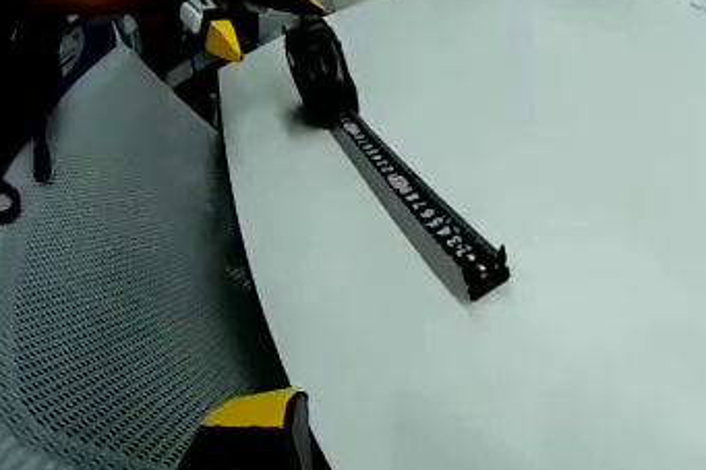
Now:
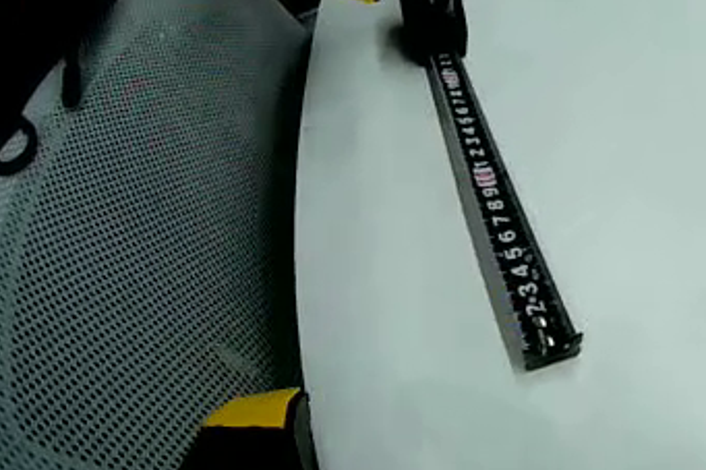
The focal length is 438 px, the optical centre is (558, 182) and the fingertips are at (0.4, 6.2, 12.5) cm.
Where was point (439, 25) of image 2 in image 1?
[333, 93]
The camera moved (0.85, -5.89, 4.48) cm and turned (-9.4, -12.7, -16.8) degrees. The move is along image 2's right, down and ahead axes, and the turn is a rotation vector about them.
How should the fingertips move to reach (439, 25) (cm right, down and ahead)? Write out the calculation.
Match in image 1: (333, 93)
Lens distortion: too large to triangulate
Depth ≈ 29.2 cm
Right of the camera ≈ -8.5 cm
Down from the camera ≈ -11.2 cm
From the fingertips = (right, down, depth) − fingertips = (-8.5, -11.2, 29.2) − (0.4, 6.2, 12.5) = (-8.9, -17.4, 16.7) cm
Between the fingers? no
